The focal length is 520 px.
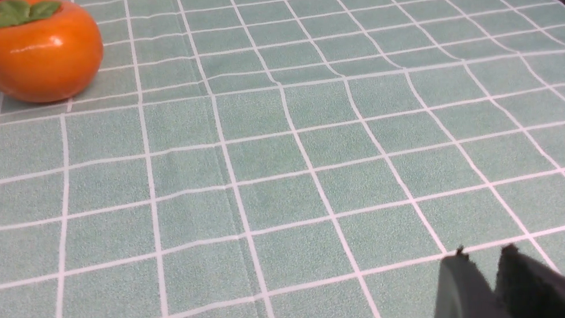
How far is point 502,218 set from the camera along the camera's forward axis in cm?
28.5

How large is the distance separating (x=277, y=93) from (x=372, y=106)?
66 millimetres

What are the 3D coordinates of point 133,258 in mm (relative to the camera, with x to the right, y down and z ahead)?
(-76, 51, 267)

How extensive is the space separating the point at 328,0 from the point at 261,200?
0.861ft

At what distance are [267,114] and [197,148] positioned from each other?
54mm

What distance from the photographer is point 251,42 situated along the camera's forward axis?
434mm

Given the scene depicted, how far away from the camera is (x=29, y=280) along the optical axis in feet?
0.844

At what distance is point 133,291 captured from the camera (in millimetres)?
253

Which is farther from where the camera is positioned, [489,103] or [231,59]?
[231,59]

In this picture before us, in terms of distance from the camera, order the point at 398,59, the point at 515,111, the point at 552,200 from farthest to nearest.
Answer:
the point at 398,59 > the point at 515,111 > the point at 552,200

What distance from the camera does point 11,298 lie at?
0.820 ft

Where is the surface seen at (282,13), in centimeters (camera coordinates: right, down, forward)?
(0.0, -13.0, 47.1)

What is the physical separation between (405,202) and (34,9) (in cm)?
27.4

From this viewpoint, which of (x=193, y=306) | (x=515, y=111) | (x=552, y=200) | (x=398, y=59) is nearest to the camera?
(x=193, y=306)

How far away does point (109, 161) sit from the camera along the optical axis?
0.321m

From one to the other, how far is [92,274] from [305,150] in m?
0.143

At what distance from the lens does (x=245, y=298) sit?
24.9cm

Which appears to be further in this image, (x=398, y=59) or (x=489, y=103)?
(x=398, y=59)

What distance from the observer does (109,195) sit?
0.300m

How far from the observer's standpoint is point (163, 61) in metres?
0.413

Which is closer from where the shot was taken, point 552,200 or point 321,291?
point 321,291

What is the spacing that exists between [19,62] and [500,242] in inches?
11.96

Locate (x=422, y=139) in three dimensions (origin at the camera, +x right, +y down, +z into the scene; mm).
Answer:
(89, -12, 336)
